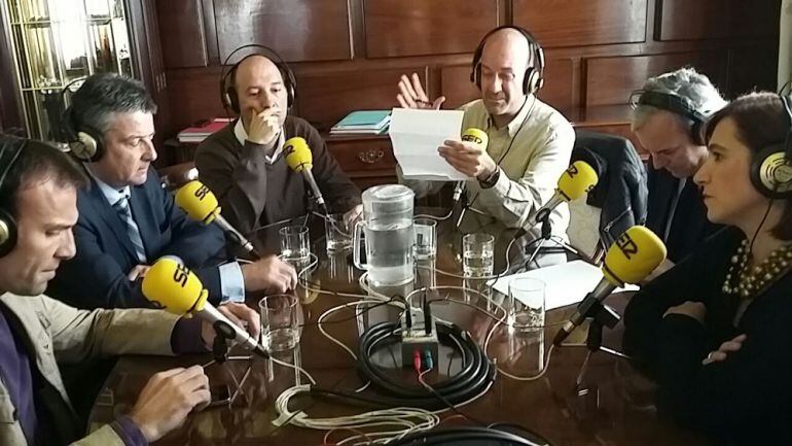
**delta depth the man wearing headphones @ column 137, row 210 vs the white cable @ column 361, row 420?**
~0.89 m.

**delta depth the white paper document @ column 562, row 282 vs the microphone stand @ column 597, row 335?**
~0.41 m.

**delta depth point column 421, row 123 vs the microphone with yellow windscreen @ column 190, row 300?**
~0.96 m.

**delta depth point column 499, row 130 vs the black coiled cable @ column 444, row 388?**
~1.37 m.

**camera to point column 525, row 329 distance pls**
~2.40 m.

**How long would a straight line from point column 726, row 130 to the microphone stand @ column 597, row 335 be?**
~0.46 m.

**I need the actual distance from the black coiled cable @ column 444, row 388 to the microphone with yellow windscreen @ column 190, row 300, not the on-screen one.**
~0.50 m.

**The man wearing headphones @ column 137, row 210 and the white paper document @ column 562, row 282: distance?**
~1.10 m.

